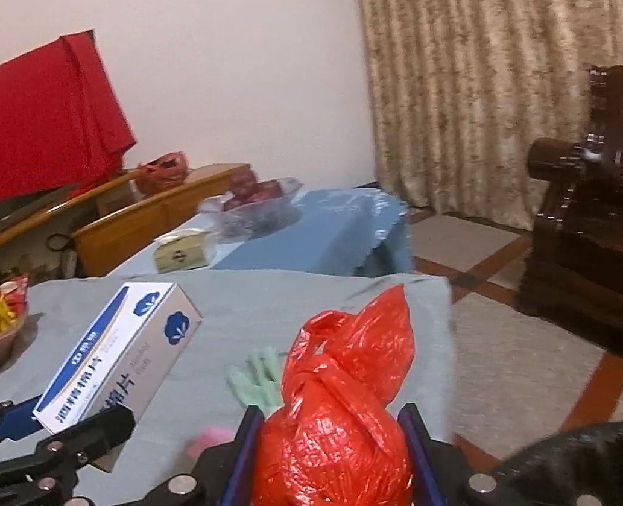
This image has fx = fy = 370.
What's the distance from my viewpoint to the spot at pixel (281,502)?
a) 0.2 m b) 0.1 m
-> b) 0.1 m
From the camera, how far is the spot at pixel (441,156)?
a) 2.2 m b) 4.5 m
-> a) 2.2 m
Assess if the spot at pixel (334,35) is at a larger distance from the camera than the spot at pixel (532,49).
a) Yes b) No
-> a) Yes
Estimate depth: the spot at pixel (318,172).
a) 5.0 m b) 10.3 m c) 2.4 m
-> c) 2.4 m
